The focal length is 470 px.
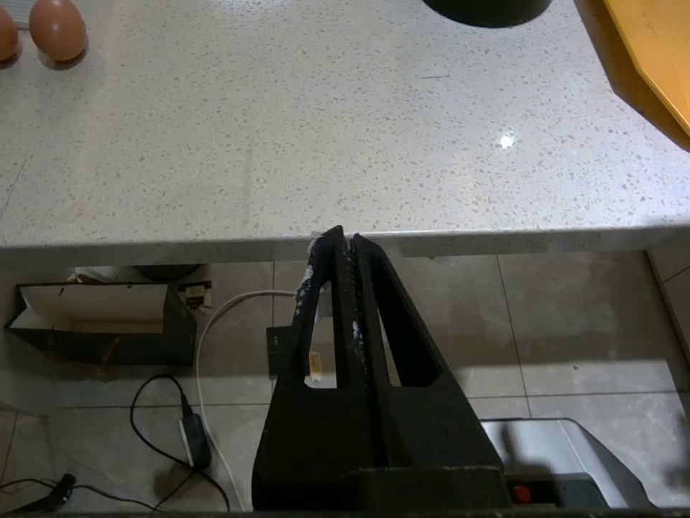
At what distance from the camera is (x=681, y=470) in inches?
44.12

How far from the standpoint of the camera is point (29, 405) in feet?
3.26

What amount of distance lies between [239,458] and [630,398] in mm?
948

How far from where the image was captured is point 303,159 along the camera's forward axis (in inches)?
14.57

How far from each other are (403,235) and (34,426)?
1152 millimetres

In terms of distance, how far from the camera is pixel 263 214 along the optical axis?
1.133 ft

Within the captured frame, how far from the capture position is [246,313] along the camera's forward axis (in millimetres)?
1223

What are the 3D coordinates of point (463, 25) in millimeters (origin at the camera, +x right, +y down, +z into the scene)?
(110, -219, 452)

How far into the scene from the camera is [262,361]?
1170mm

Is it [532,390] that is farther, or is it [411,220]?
[532,390]

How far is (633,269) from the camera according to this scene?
1.34 m

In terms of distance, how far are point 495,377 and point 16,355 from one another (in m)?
1.10

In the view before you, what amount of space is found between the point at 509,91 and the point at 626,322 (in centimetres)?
108.2

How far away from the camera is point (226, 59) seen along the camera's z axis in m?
0.41

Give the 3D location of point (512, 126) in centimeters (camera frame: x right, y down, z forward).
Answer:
(13.6, -10.8, 39.9)

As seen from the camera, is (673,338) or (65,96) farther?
(673,338)

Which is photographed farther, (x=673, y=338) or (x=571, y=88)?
(x=673, y=338)

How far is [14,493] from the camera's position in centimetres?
100.2

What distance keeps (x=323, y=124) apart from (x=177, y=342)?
2.590 feet

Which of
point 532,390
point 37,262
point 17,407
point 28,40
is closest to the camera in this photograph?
point 37,262

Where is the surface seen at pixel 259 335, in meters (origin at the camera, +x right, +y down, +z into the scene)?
(-0.224, 0.197, 1.200)

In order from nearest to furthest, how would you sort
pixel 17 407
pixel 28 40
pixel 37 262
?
1. pixel 37 262
2. pixel 28 40
3. pixel 17 407

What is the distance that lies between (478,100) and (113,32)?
1.106ft
